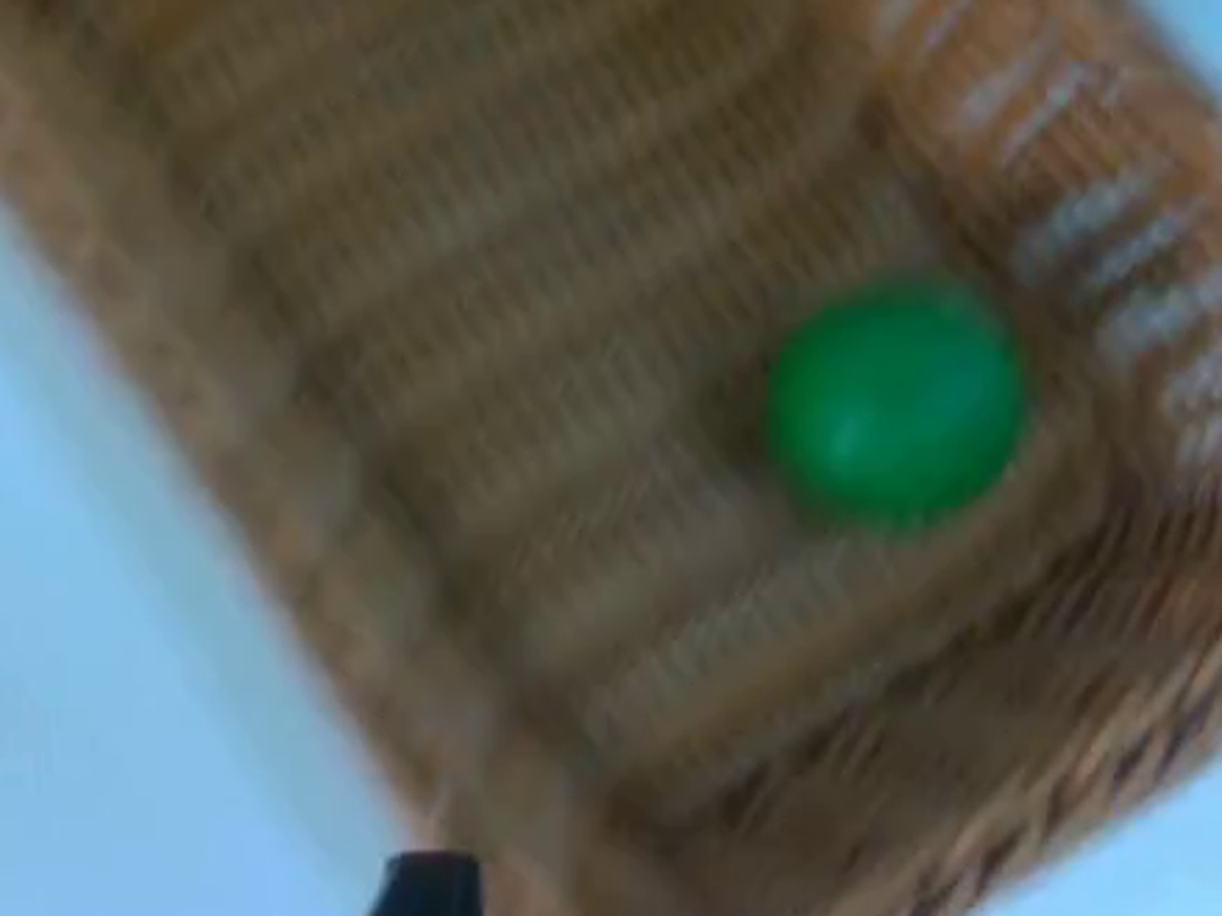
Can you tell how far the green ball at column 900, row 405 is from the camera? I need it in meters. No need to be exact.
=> 0.33m or so.
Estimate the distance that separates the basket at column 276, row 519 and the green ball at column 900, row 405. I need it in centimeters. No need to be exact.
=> My estimate is 13cm.
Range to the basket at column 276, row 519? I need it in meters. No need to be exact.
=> It's roughly 0.27m from the lens.
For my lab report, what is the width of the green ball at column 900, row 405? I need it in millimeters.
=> About 52mm, judging by the image.
